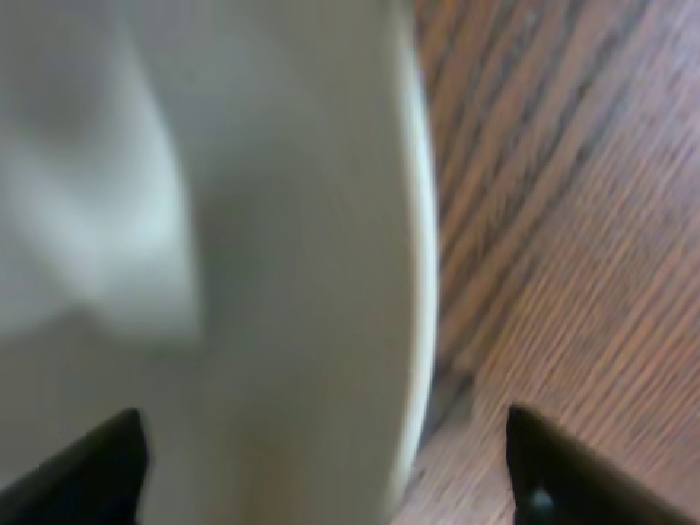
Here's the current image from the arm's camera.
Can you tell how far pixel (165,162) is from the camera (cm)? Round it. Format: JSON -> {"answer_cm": 9}
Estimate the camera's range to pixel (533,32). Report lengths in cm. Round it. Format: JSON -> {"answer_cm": 8}
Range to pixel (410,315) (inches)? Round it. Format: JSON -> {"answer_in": 4}
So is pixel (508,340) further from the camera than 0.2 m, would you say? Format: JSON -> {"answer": false}
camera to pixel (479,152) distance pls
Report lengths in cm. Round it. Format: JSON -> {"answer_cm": 8}
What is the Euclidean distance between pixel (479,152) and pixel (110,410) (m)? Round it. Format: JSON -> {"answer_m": 0.10}
